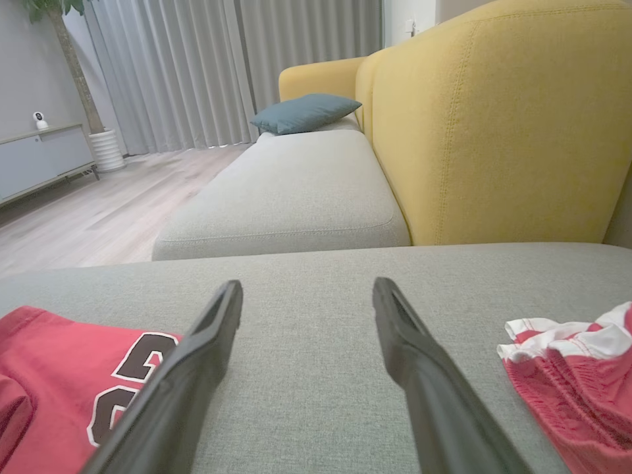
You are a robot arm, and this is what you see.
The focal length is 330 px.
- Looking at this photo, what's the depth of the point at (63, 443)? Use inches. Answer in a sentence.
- Seen from the camera, the point at (63, 443) lies at a depth of 7.6 in.
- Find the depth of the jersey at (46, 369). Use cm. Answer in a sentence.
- The z-distance from the camera to the jersey at (46, 369) is 23.1 cm.
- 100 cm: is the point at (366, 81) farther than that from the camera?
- yep
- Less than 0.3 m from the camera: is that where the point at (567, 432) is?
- yep
